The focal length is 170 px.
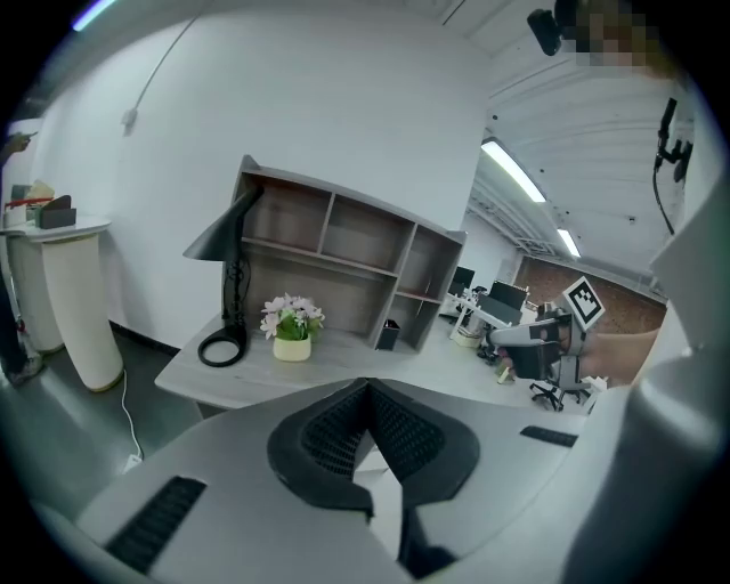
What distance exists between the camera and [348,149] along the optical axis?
578 millimetres

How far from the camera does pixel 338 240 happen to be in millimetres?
681

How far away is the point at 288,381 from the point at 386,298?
47.4cm

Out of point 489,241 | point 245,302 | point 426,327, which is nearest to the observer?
point 245,302

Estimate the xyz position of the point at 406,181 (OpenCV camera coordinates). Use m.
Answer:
(0.182, -0.491, 0.671)

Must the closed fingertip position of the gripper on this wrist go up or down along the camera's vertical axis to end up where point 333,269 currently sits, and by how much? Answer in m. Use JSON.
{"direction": "up", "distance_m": 0.152}

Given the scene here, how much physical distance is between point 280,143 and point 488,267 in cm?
485.4

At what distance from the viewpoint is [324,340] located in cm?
69.7

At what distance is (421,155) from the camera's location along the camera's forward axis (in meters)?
0.644

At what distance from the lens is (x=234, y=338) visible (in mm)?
496

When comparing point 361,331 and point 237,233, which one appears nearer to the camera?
point 237,233

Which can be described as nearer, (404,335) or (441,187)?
(441,187)

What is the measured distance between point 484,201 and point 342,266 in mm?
3801

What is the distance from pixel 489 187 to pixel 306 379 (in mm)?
3533

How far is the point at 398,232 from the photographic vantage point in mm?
711

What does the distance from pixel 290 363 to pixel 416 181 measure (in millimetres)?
890

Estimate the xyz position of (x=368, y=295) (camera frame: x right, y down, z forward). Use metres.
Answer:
(0.017, 0.013, 0.795)

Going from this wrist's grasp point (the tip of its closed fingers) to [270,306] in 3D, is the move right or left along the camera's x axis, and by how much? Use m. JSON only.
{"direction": "left", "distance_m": 0.290}

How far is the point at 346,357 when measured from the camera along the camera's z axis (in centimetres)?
63.3

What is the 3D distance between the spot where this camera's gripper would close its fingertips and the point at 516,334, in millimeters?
231

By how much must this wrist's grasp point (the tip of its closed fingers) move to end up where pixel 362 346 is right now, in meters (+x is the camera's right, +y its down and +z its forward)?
(-0.022, 0.180, 0.627)

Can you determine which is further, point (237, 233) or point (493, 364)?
point (493, 364)

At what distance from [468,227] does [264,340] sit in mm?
4230

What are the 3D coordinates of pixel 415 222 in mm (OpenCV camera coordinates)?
(186, -259, 594)

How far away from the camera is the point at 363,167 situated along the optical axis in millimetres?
614

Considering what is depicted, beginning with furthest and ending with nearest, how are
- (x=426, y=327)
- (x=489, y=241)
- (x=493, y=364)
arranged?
1. (x=489, y=241)
2. (x=493, y=364)
3. (x=426, y=327)

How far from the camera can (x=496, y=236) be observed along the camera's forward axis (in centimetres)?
364.5
